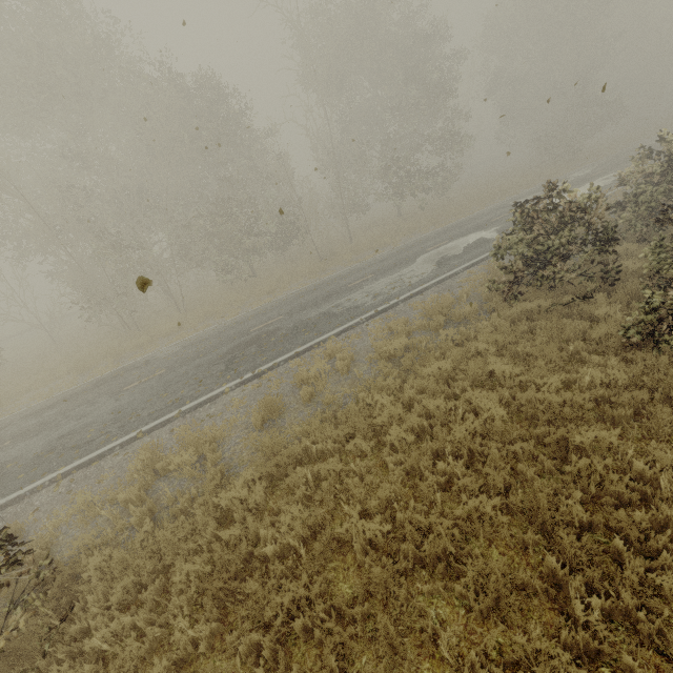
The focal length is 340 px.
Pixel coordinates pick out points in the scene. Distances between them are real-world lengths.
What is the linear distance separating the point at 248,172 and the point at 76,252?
11.4m

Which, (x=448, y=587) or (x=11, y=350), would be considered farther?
(x=11, y=350)

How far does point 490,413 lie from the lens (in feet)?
19.9

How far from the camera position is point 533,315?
8.95 m

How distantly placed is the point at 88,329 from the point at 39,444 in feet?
58.9

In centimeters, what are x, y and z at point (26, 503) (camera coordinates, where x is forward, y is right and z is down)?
(804, -740, 398)

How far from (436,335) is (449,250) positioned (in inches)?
323

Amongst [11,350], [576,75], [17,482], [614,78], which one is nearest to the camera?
[17,482]

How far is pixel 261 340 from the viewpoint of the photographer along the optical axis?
12711mm

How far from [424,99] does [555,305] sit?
20.9 metres

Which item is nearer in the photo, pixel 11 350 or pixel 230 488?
pixel 230 488

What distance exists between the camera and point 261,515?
603 cm

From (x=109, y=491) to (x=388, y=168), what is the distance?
25394 millimetres

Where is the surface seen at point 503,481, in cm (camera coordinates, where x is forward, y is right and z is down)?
(476, 236, 204)

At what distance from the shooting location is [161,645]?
4.58 m

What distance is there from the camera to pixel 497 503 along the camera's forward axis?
4.40 meters

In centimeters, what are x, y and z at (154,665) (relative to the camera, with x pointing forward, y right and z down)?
(439, -238, 428)

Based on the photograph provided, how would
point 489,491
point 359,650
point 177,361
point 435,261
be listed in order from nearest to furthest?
point 359,650 < point 489,491 < point 177,361 < point 435,261

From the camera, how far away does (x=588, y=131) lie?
31000 mm

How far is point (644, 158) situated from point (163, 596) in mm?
16988

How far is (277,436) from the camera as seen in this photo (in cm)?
741

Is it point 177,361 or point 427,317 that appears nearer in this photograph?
point 427,317
